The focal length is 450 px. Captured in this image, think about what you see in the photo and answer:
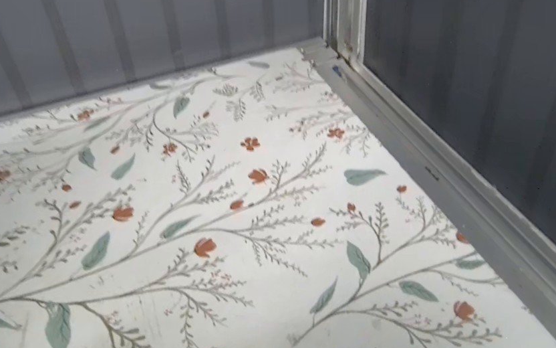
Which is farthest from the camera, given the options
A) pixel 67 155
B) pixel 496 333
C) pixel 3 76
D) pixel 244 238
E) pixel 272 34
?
pixel 272 34

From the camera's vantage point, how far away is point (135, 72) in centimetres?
50.4

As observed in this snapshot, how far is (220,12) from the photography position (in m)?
0.500

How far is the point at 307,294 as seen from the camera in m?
0.279

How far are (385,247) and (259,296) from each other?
88 mm

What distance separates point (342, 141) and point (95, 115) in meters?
0.239

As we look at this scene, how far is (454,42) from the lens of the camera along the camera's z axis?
1.287ft

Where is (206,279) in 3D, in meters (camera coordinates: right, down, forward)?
(-0.047, 0.063, 0.291)

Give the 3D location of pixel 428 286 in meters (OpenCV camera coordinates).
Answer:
(0.091, 0.063, 0.279)

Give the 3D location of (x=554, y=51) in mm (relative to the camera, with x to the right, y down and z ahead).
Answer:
(182, -76, 299)

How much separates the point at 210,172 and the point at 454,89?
229mm

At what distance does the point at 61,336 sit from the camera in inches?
10.54

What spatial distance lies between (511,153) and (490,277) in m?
0.125

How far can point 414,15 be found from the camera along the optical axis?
1.423 ft

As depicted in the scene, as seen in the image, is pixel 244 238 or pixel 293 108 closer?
pixel 244 238

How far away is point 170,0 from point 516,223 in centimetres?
38.3

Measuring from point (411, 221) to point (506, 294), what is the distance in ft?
0.233

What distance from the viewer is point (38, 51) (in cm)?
45.4

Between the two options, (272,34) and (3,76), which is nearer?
(3,76)

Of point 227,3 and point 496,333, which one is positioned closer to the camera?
point 496,333

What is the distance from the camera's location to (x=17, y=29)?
0.434 m

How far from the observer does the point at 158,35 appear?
0.489m

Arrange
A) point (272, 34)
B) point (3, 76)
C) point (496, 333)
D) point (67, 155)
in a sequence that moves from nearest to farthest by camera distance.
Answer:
point (496, 333) < point (67, 155) < point (3, 76) < point (272, 34)
